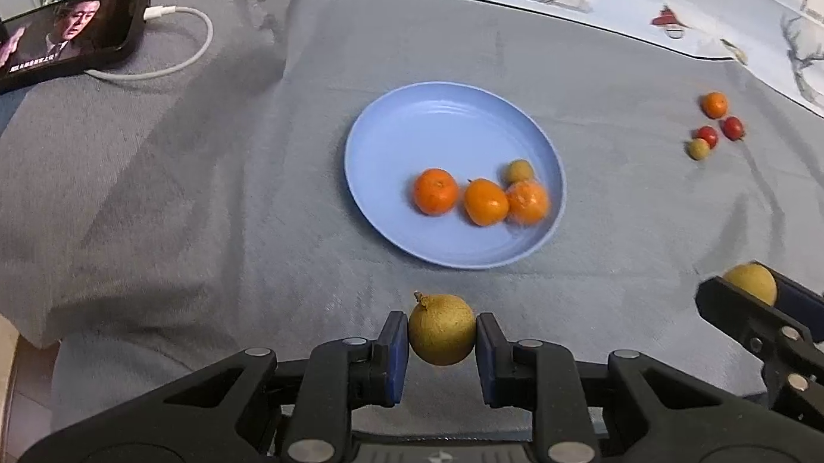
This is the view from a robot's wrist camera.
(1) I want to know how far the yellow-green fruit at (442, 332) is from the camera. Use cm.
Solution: 13.6cm
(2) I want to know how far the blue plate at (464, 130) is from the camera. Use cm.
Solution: 42.0cm
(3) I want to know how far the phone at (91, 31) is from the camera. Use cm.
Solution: 19.8cm
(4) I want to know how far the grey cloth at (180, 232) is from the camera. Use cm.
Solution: 24.5cm
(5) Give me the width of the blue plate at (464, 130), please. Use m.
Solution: 0.196m
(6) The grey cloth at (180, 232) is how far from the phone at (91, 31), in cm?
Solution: 15.0cm
